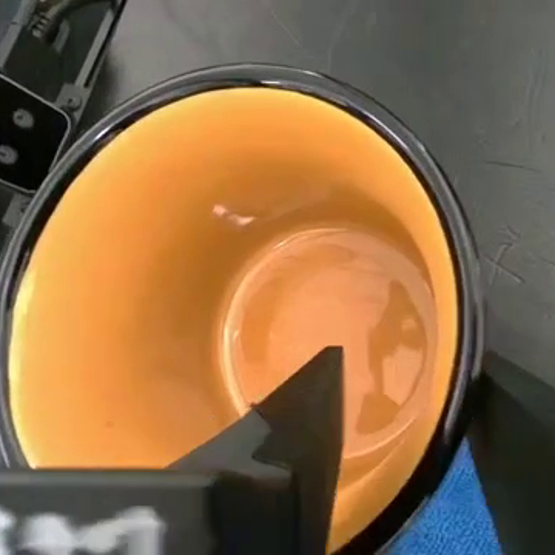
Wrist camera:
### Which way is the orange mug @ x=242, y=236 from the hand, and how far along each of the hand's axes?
Left: 0.046 m, up: 0.012 m, forward: 0.060 m

